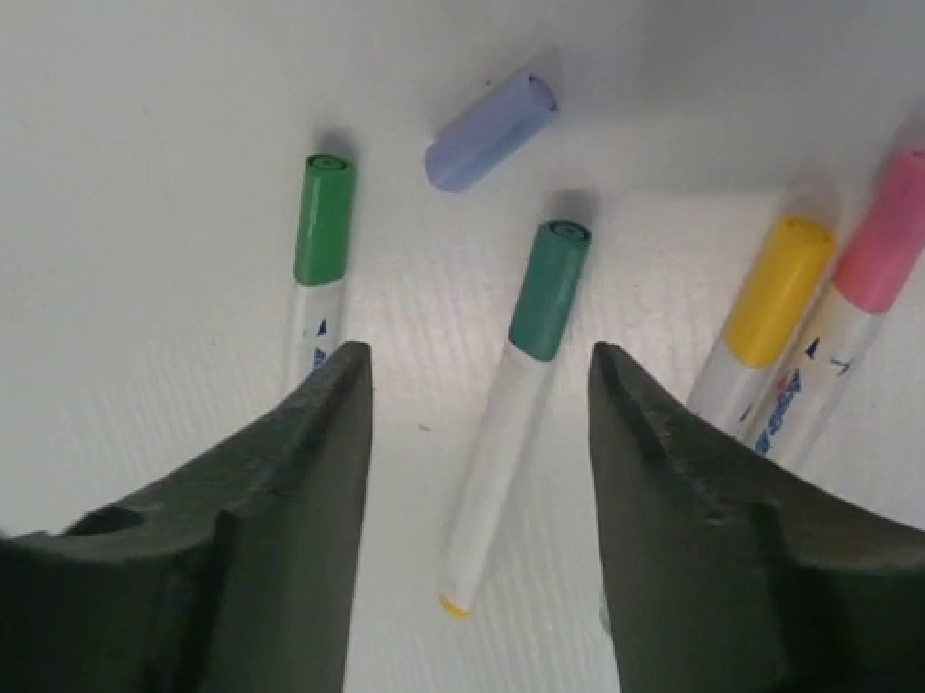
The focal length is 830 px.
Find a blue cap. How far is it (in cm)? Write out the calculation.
Pixel: (487, 133)
Endpoints: (429, 179), (547, 85)
Apparent size = sqrt((547 - 429)^2 + (179 - 85)^2) = 151 px
Physical size: about 3.4 cm
Distance = focal length * physical size / apparent size = 830 * 3.4 / 151 = 18.7 cm
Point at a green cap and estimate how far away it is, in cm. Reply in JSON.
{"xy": [560, 234], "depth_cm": 17.8}
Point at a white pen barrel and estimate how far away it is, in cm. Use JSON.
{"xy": [521, 385], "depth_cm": 20.4}
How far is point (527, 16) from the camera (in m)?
0.167
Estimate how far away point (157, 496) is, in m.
0.082
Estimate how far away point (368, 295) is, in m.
0.209
